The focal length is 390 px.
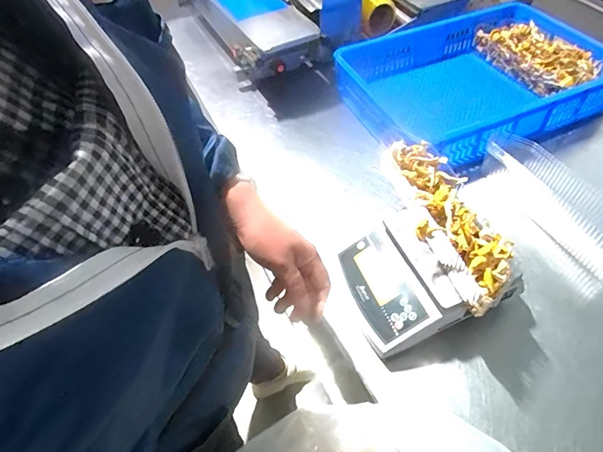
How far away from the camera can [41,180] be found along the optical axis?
0.176m

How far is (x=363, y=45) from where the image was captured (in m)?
1.046

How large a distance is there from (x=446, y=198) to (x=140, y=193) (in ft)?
1.501

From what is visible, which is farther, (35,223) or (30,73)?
(30,73)

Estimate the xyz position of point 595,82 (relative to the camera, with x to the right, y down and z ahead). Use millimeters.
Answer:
(668, -326, 835)

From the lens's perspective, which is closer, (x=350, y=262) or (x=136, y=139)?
(x=136, y=139)

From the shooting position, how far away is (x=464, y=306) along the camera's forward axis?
515 millimetres

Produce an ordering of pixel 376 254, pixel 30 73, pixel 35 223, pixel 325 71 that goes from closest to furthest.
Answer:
1. pixel 35 223
2. pixel 30 73
3. pixel 376 254
4. pixel 325 71

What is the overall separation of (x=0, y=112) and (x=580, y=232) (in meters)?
0.774

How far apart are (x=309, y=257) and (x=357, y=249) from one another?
0.725 ft

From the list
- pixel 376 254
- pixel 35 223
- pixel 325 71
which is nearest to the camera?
pixel 35 223

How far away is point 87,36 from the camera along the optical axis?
0.163 metres

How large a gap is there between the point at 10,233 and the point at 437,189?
53.3cm

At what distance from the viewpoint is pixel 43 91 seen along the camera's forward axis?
0.178 m

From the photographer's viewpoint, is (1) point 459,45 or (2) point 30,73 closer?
(2) point 30,73

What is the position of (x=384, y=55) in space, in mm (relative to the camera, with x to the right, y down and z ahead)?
(231, -469, 1067)

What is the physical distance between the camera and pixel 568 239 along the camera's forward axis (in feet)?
2.149

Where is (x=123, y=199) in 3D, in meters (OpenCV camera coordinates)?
(-0.082, -0.012, 0.192)

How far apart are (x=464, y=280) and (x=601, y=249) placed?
300 millimetres

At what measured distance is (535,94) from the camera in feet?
3.043

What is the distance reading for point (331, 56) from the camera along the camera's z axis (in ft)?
3.265

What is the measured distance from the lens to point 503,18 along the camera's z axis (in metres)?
1.101

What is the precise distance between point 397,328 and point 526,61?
0.821 metres
